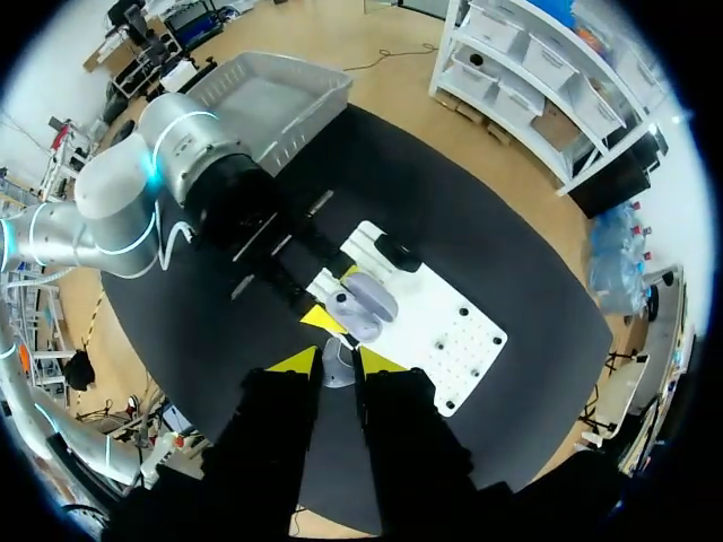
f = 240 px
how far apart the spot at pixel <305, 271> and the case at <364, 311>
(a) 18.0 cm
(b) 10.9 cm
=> a
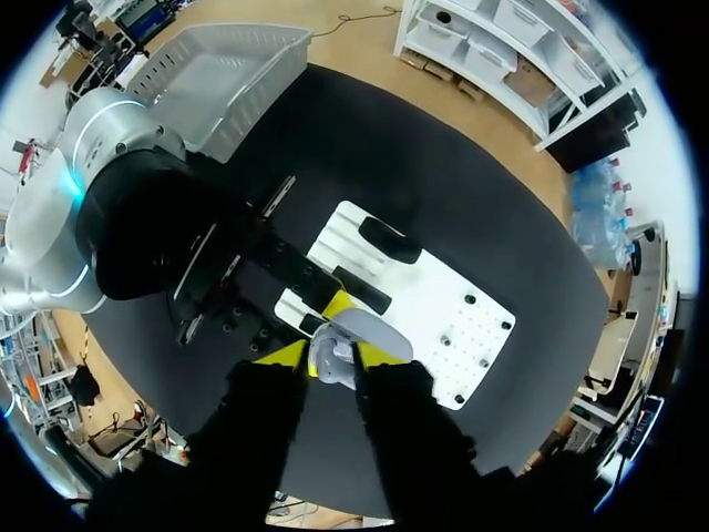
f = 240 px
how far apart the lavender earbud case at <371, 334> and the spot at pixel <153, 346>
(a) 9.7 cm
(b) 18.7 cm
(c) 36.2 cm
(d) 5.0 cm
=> c
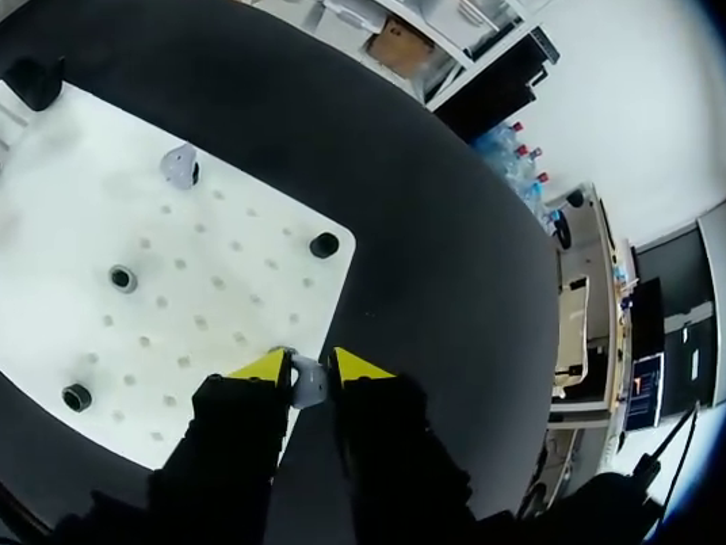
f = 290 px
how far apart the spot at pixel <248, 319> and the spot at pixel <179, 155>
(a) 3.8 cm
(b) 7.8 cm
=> b
